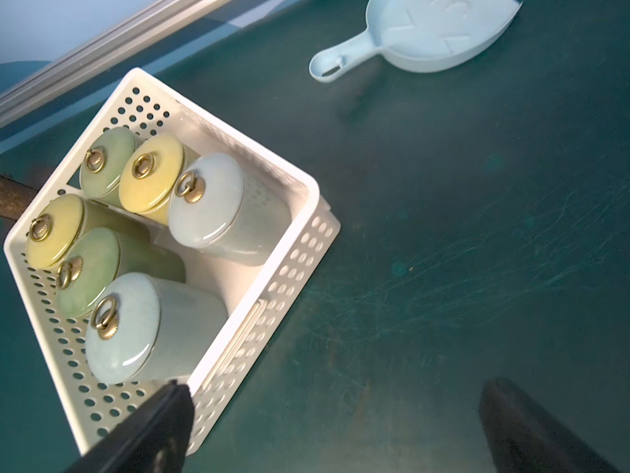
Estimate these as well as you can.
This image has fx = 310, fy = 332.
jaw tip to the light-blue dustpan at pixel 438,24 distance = 36.1 centimeters.
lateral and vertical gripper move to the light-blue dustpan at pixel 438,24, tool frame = 11.1 centimeters right, 12.0 centimeters up.
